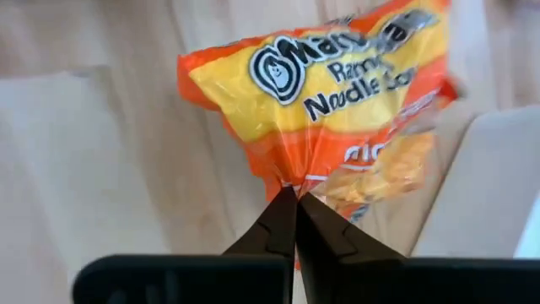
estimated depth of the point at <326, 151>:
10.8 centimeters
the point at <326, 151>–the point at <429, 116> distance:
11.2 centimeters
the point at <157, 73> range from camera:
13.0 centimeters
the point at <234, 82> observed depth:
10.3 centimeters
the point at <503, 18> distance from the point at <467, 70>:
5.0 centimeters
